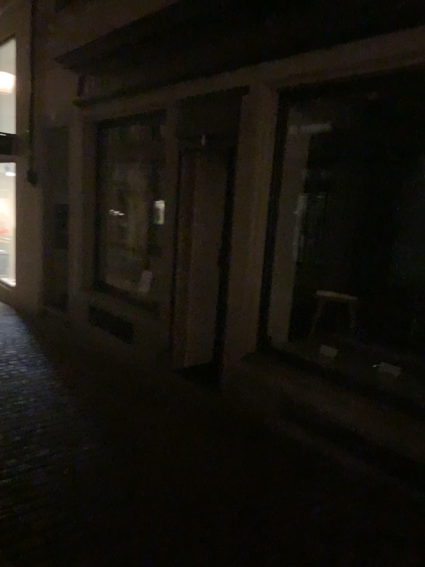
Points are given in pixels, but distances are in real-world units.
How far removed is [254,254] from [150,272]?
147 cm

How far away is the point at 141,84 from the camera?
4.69m

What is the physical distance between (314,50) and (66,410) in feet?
10.4

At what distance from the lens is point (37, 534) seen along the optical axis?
229 cm

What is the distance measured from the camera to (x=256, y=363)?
3.64 metres

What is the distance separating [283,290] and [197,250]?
107 centimetres

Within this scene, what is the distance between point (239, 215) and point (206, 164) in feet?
3.37

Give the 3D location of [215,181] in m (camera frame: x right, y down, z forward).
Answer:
(0.03, -0.92, 4.57)

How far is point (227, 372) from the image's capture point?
3857mm

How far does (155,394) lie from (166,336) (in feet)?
2.26

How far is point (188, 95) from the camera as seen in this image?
3.95 m

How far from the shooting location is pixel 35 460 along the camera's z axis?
2.97 meters

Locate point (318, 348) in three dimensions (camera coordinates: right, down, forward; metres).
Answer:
(0.89, 0.58, 3.91)

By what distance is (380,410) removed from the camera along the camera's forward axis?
2865mm

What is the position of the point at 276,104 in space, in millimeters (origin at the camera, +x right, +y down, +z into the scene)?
(482, -1283, 3498)

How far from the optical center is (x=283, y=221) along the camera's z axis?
378 cm

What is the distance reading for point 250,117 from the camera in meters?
3.53

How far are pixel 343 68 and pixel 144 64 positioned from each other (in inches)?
93.7
